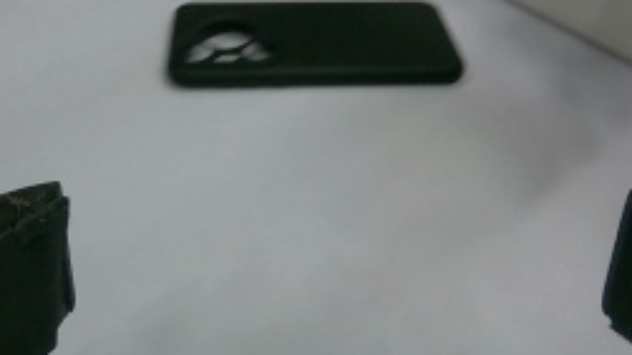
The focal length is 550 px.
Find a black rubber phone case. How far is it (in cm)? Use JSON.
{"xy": [288, 41], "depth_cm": 30.9}
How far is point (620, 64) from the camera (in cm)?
32.1
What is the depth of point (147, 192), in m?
0.243
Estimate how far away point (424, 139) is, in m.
0.272
